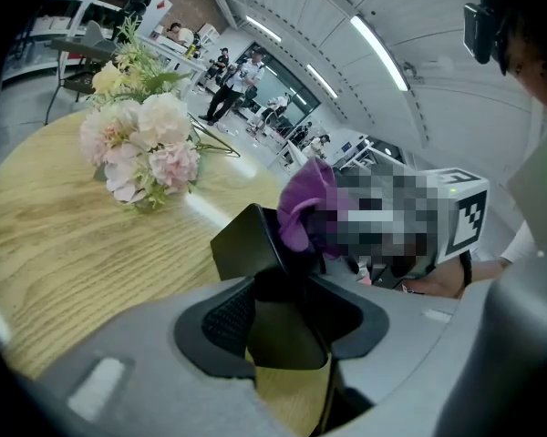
nearer the camera, the spot at pixel (203, 113) or the spot at pixel (240, 133): The spot at pixel (203, 113)
the spot at pixel (392, 135) compared to the spot at pixel (205, 120), nearer: The spot at pixel (205, 120)
the spot at pixel (390, 119) z distance from camera: 2.2 meters
3D dist the spot at pixel (240, 133) to the spot at pixel (205, 120): 1.0 meters
